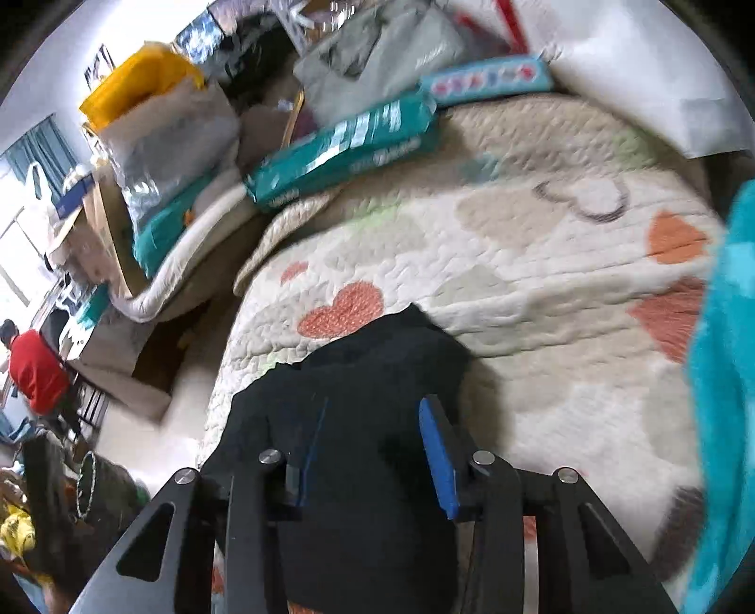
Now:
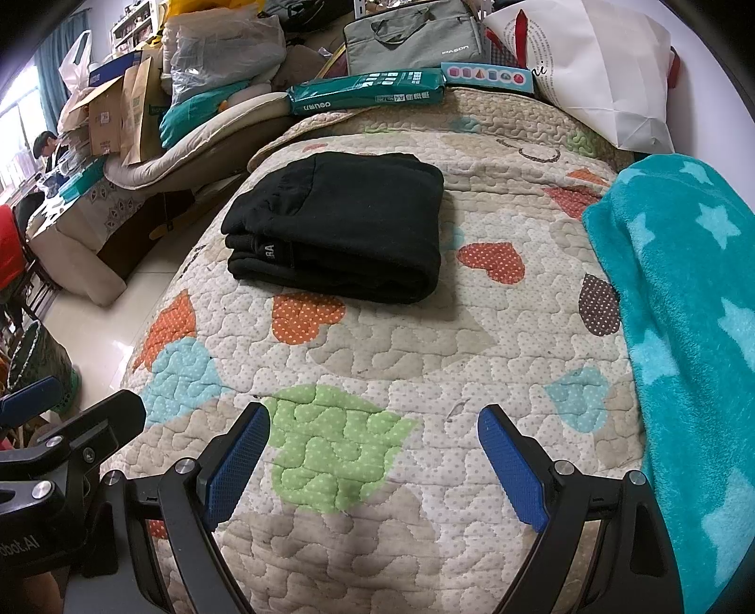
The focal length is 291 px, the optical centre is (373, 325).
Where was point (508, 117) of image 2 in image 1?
[535, 139]
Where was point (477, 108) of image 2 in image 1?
[491, 137]
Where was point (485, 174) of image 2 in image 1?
[542, 313]
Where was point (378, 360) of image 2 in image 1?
out of view
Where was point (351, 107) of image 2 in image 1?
[326, 187]
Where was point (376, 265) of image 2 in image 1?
out of view
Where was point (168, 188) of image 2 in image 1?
[170, 316]
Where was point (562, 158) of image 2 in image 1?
[632, 200]
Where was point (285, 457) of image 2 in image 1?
out of view
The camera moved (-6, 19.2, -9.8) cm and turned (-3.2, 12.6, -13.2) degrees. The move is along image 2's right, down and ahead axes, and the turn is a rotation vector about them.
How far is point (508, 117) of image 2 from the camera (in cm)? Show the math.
Match in image 1: (535, 139)
Lens distortion: too large to triangulate
Depth by eye: about 42.2 cm
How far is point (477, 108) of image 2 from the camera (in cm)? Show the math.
Match in image 1: (491, 137)
Lens distortion: too large to triangulate
Depth by eye: about 43.2 cm
